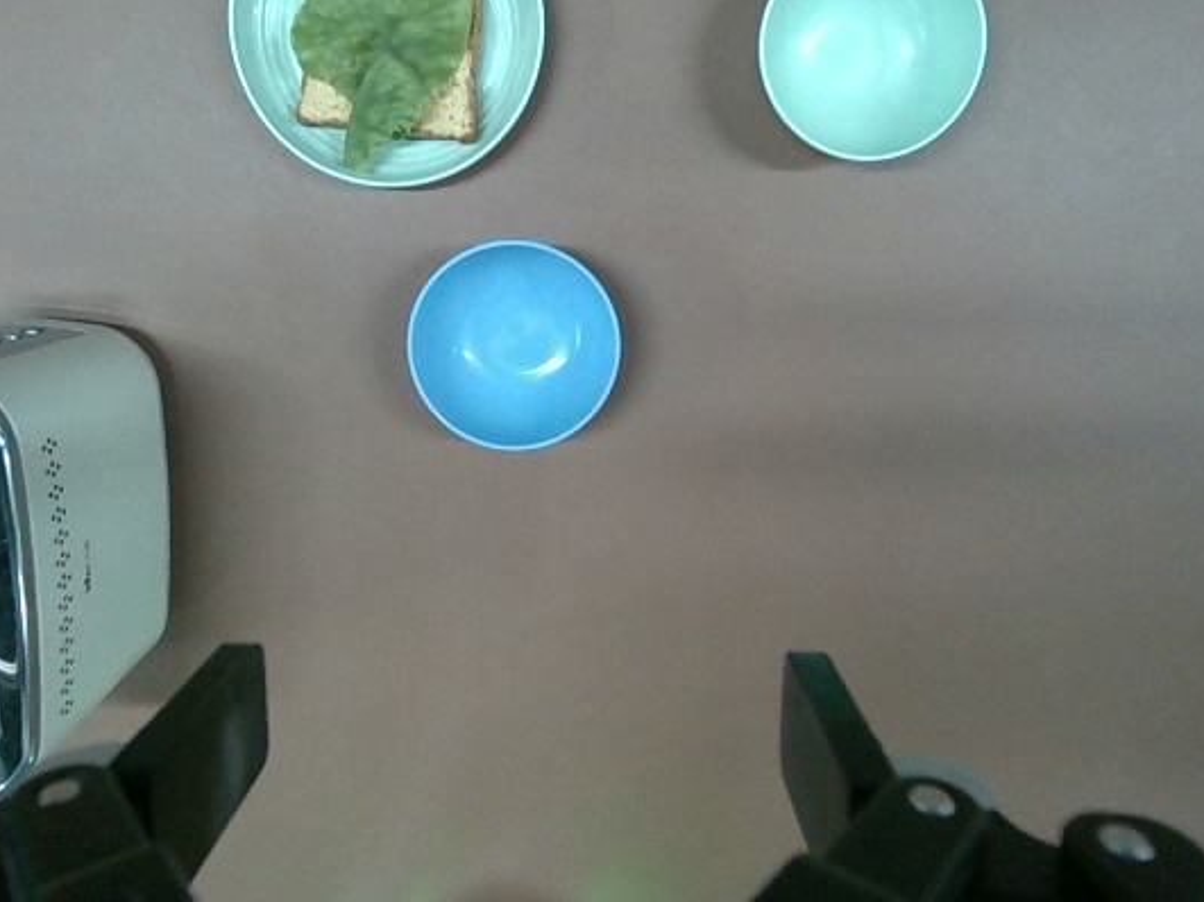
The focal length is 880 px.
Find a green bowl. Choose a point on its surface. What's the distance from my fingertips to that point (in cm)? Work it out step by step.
Where the fingertips would meet: at (525, 699), depth ≈ 16.4 cm
Green bowl: at (874, 28), depth ≈ 55.5 cm
Ahead = object depth − fingertip depth = 55.5 − 16.4 = 39.1 cm
Right of the fingertips ≈ 19.6 cm
Down from the fingertips ≈ -27.8 cm
Straight-line distance = √(ahead² + right² + down²) = √(39.1² + 19.6² + (-27.8)²) = 51.8 cm
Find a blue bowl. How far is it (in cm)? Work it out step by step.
Location: (515, 345)
Edges: (409, 345), (620, 345)
Size in pixels = 620 − 409 = 211 px
Physical size ≈ 13.7 cm
Distance = focal length × physical size / size in pixels = 880 × 13.7 / 211 = 57.1 cm
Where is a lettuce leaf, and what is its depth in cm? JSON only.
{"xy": [384, 19], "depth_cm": 54.2}
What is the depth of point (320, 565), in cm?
64.5
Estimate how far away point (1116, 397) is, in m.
0.609
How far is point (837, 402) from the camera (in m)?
0.615
